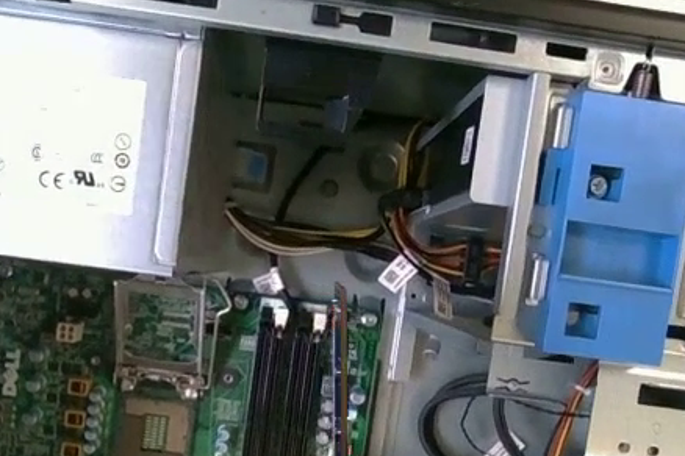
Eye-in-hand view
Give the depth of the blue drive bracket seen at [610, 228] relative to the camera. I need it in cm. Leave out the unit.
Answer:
19.5
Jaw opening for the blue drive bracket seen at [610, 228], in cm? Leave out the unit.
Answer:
4.6
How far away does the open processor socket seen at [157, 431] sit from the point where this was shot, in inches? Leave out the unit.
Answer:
13.8
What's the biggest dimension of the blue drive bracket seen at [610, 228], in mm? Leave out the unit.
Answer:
81
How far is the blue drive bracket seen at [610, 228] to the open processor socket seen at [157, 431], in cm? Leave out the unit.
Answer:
25.5
